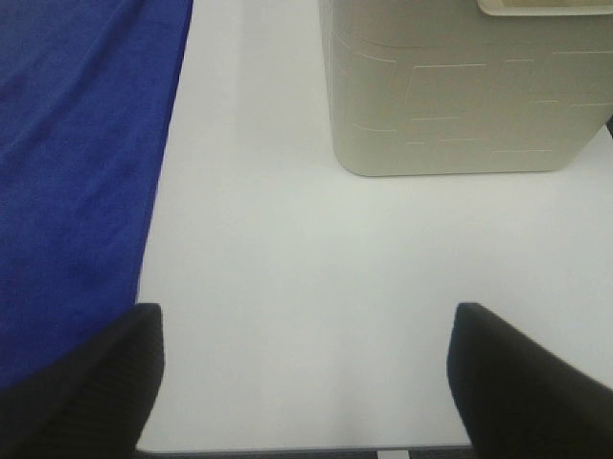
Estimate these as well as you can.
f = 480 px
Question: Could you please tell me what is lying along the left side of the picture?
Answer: It is a dark blue cloth that looks like a towel.

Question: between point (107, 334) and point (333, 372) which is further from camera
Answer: point (333, 372)

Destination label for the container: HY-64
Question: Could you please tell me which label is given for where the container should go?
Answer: HY-64

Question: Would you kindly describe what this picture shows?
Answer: A white tabletop is seen from above with a blue cloth along one side, a beige plastic container at the top, and two dark, blurry gripper fingers in the lower corners.

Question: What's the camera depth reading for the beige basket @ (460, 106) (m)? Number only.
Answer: 0.342

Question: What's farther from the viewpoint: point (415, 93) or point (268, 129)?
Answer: point (268, 129)

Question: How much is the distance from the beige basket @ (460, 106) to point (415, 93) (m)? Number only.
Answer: 0.038

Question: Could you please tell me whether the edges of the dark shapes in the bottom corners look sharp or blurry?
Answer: They look soft and blurry.

